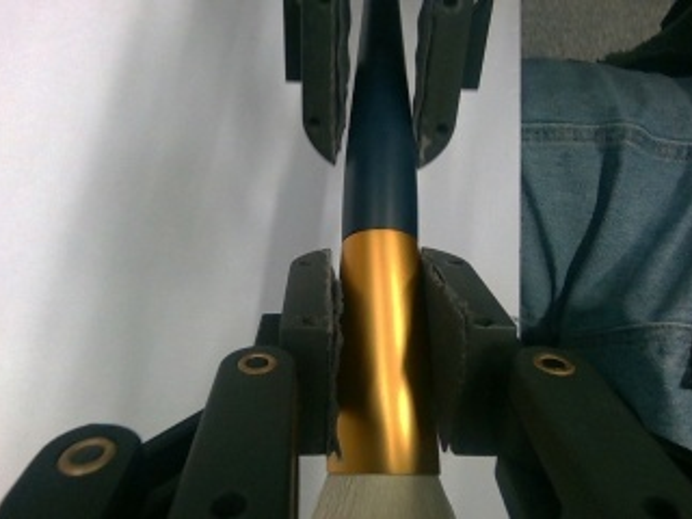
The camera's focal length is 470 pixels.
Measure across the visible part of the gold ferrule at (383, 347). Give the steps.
Real size: about 4.3 cm
Edge pixels: (383, 230), (383, 472)
Apparent size = 472 - 230 = 242 px
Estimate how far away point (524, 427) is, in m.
0.061
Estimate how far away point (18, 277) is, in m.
0.171
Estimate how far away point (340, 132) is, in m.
0.105
